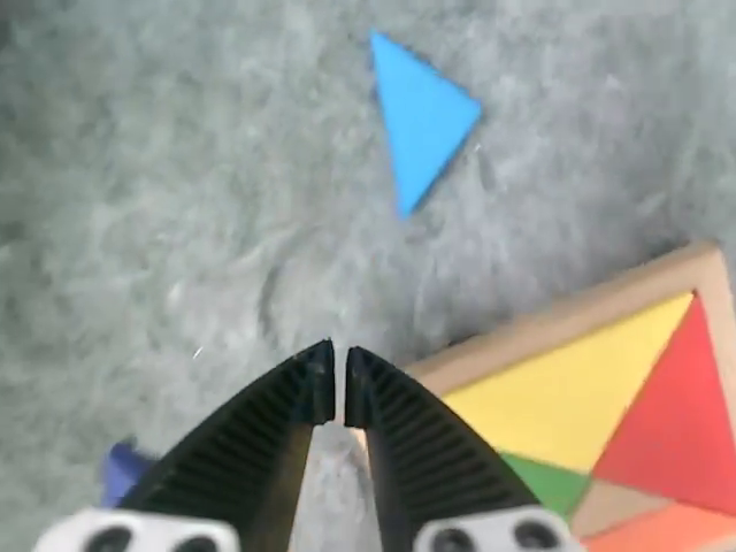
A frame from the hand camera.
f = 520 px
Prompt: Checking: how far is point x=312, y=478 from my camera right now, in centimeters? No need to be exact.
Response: 18 centimeters.

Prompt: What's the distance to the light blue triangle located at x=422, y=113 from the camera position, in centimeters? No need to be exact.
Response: 14 centimeters.

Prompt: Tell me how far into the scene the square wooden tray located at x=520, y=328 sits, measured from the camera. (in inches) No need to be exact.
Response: 6 inches.

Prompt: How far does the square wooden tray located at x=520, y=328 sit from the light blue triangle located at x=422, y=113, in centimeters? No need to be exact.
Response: 7 centimeters.

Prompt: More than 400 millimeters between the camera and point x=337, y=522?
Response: No.

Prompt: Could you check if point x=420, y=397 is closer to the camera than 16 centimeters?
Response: Yes.

